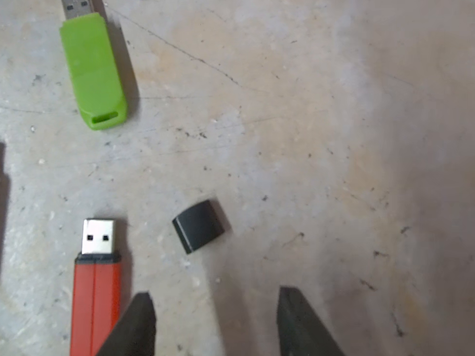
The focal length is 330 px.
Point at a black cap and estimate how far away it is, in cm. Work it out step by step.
Location: (199, 225)
Edge pixels: (178, 236), (219, 215)
Size in pixels = sqrt((219 - 178)^2 + (236 - 215)^2) = 46 px
Real size: about 1.8 cm
Depth = focal length * real size / size in pixels = 330 * 1.8 / 46 = 12.9 cm
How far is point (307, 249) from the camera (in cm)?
13.8
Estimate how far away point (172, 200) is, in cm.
13.7
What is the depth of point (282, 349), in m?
0.101
